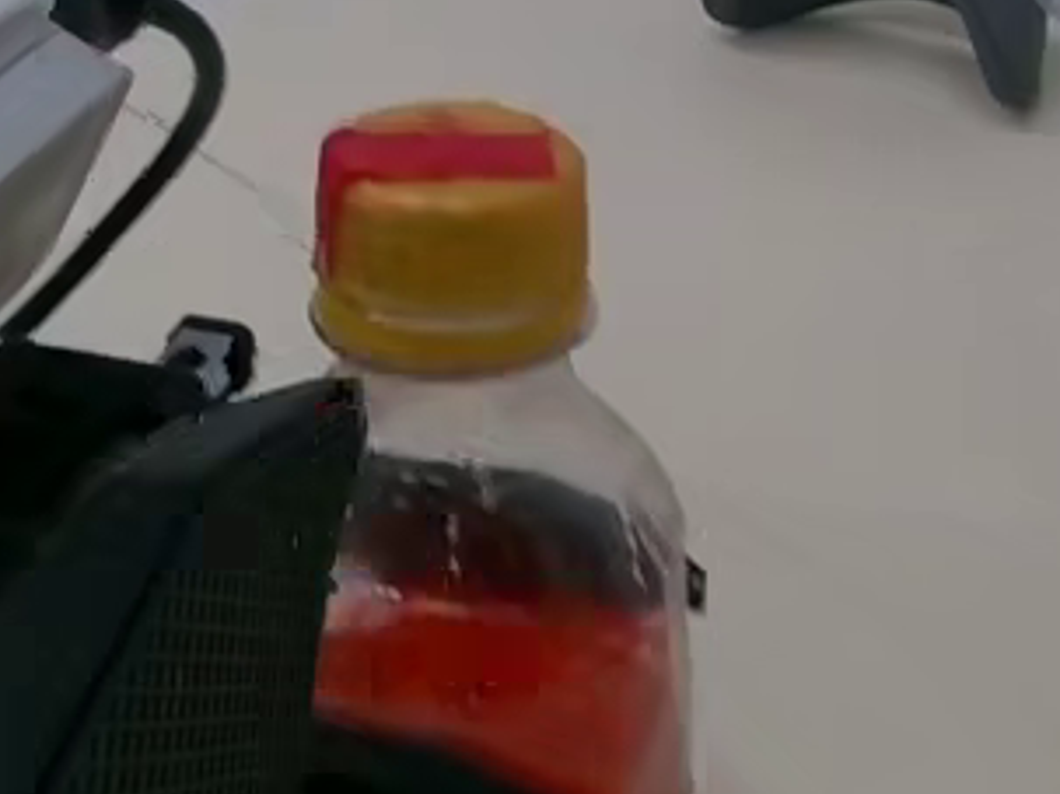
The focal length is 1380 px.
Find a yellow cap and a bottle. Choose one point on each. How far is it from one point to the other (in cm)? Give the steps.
Yellow cap: pixel (453, 204), depth ~ 13.7 cm
Bottle: pixel (554, 550), depth ~ 15.6 cm
Gap across the image ~ 3.9 cm
Depth gap = 15.6 - 13.7 = 1.9 cm
Total distance = sqrt(gap across the image**2 + depth gap**2) = sqrt(3.9**2 + 1.9**2) = 4.3 cm
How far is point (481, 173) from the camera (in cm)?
14.1
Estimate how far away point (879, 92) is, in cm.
60.6
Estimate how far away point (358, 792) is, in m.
0.157
